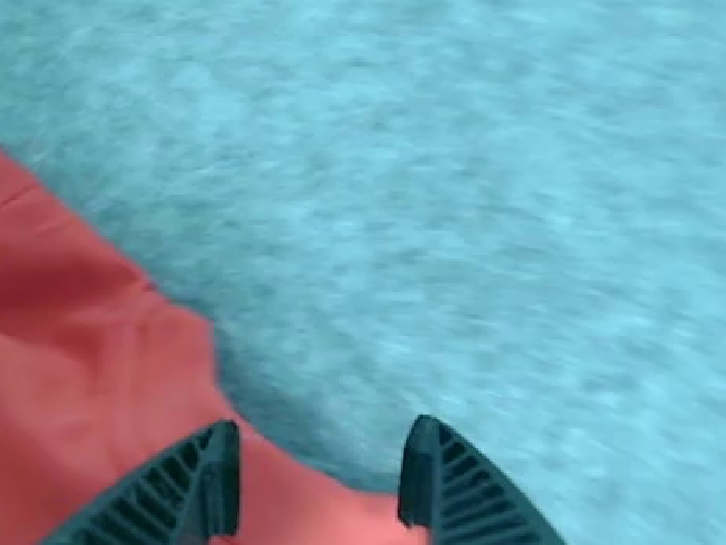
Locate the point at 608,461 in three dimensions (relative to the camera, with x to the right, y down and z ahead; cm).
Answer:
(6.5, 5.1, 19.4)

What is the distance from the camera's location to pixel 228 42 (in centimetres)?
22.3

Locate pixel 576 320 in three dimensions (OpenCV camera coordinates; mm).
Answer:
(59, 13, 201)

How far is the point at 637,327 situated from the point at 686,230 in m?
0.03

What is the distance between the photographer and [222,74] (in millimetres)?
221

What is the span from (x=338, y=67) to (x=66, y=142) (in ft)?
0.29

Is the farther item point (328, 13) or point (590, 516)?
point (328, 13)

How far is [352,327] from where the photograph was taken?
0.20 m

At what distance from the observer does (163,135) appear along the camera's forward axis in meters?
0.22

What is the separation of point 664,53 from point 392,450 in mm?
136

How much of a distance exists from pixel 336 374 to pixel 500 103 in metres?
0.09

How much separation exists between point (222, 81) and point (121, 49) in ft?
0.12

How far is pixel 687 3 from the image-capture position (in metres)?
0.21

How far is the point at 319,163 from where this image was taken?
0.699ft

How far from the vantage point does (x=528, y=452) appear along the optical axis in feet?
0.64

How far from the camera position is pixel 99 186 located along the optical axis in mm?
217

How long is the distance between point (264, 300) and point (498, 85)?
0.09 meters

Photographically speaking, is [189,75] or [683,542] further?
[189,75]

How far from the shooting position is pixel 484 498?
10.5 centimetres

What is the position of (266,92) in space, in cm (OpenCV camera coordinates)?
(-3.0, -5.5, 21.9)
